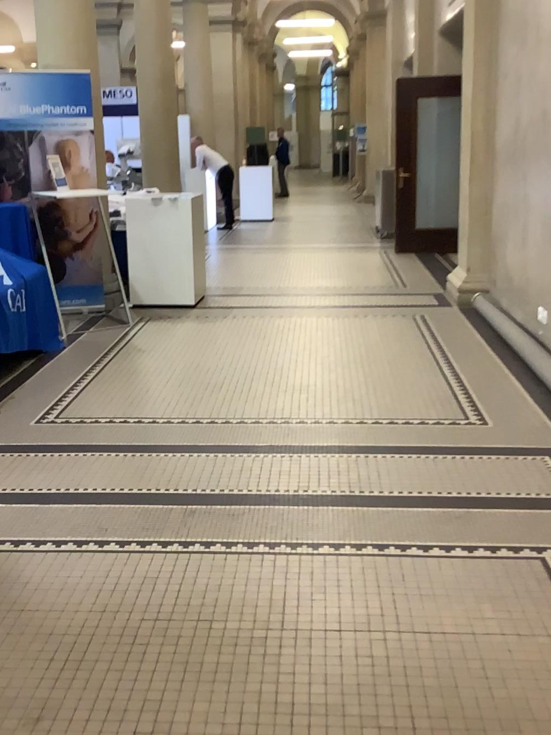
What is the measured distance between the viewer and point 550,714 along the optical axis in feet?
7.52

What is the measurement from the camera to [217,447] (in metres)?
4.21

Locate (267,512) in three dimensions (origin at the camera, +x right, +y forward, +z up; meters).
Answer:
(-0.03, 3.50, -0.58)

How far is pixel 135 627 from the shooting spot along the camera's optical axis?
8.82ft

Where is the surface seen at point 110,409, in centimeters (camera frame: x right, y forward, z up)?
(-89, 470, -23)

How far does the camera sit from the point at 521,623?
106 inches

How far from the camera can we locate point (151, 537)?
3.30m

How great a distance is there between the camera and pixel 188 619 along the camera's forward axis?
2.73m

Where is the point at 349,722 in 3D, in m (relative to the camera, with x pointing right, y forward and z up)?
(0.19, 2.27, -0.89)

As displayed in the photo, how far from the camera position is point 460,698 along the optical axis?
2.36 m

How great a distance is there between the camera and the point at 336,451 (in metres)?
4.11

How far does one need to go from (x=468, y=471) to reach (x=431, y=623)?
1.23 metres

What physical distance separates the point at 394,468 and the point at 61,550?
1501 millimetres

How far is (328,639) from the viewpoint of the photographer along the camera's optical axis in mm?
2616
